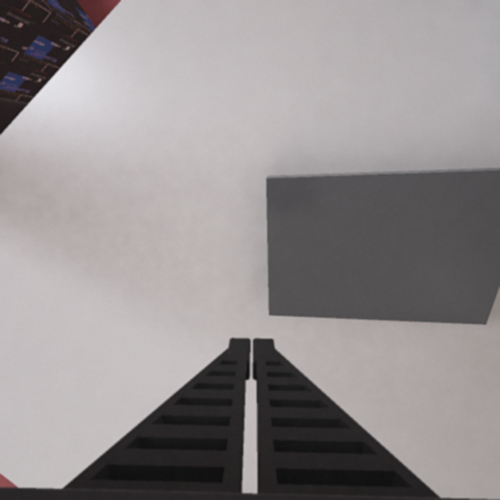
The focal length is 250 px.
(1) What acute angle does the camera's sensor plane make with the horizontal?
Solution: 22 degrees
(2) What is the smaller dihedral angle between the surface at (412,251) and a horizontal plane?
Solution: 0 degrees
